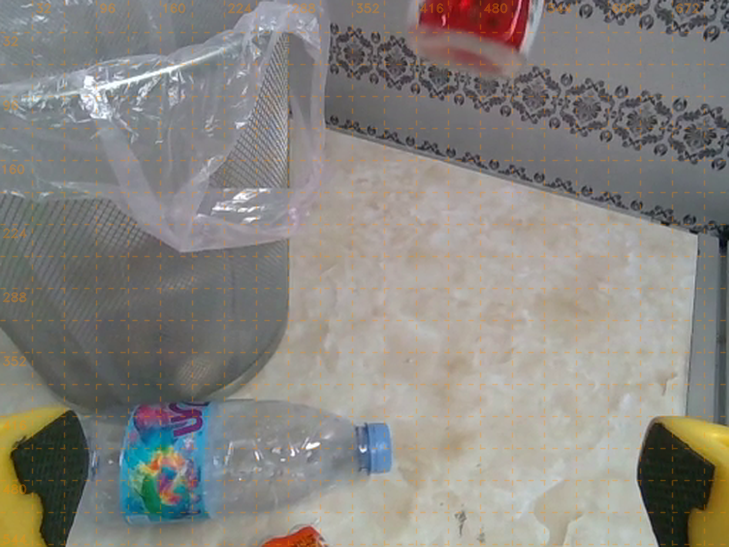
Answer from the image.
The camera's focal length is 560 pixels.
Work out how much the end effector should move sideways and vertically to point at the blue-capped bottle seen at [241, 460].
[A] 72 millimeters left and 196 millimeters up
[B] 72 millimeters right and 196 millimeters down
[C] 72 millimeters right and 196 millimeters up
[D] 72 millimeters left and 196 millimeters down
D
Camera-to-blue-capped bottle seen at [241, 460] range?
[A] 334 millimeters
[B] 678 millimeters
A
